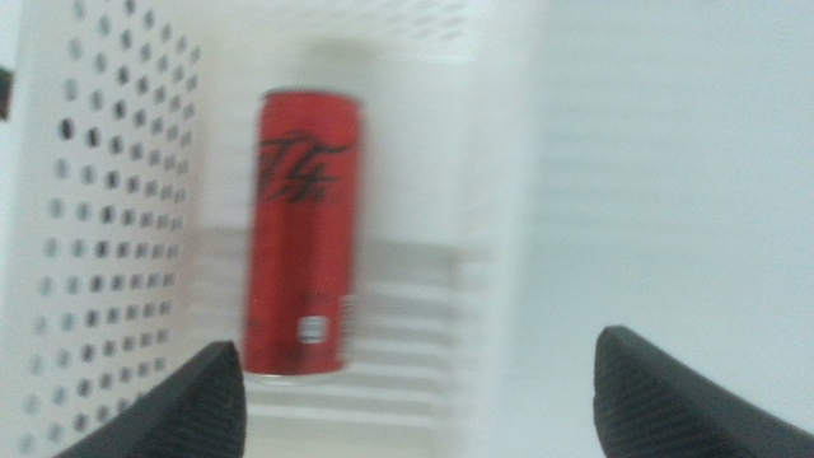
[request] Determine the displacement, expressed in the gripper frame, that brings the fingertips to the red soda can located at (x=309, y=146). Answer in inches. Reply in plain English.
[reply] The displacement from the fingertips to the red soda can in the end-effector frame is 1.9 inches to the left, 0.5 inches up and 6.2 inches forward.
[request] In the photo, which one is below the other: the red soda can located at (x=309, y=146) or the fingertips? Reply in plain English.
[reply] The fingertips appear below the red soda can located at (x=309, y=146) in the photo.
